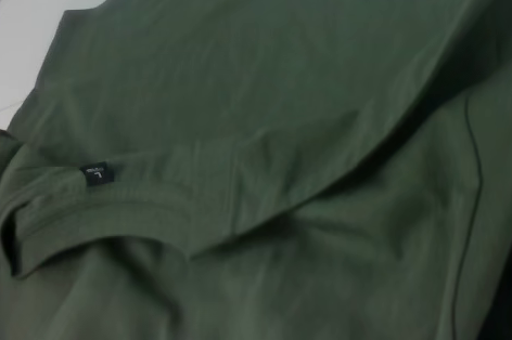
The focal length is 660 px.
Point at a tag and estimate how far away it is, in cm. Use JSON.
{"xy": [98, 172], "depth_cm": 44.5}
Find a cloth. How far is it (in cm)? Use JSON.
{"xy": [329, 131], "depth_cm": 34.7}
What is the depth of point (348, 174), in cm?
31.7
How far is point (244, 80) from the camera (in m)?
0.434
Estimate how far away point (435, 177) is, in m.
0.286
